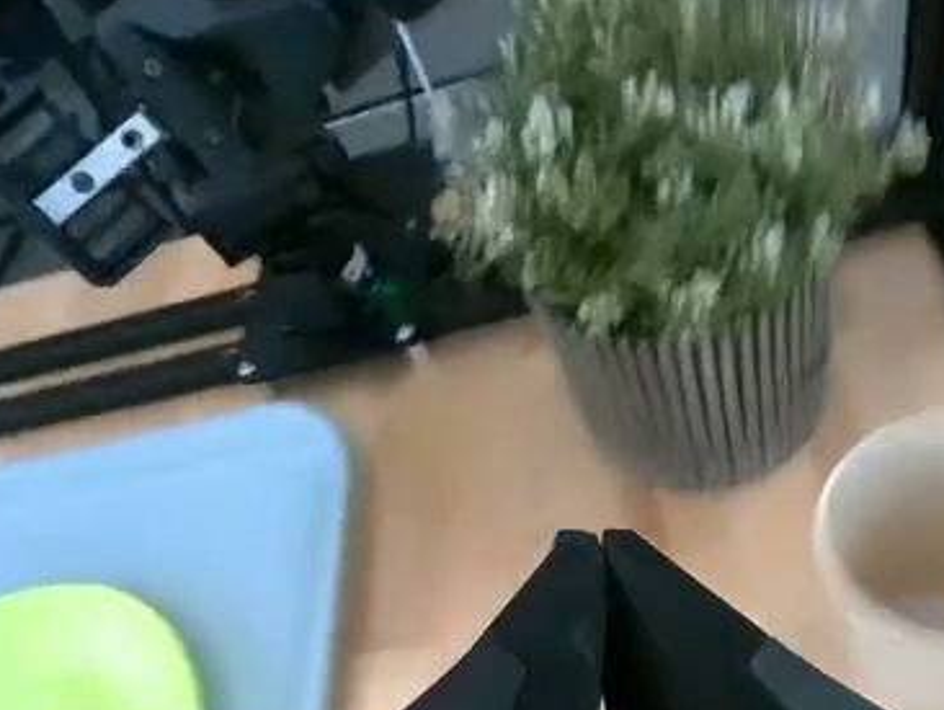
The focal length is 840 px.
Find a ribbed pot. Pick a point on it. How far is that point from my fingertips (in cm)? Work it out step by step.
Where the fingertips would meet: at (597, 571), depth ≈ 11.0 cm
Ribbed pot: at (700, 406), depth ≈ 33.9 cm
Ahead = object depth − fingertip depth = 33.9 − 11.0 = 22.9 cm
Right of the fingertips ≈ 6.3 cm
Down from the fingertips ≈ -2.6 cm
Distance = √(ahead² + right² + down²) = √(22.9² + 6.3² + (-2.6)²) = 23.9 cm
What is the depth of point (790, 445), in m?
0.39
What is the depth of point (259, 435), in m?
0.49
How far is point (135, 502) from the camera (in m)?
0.51
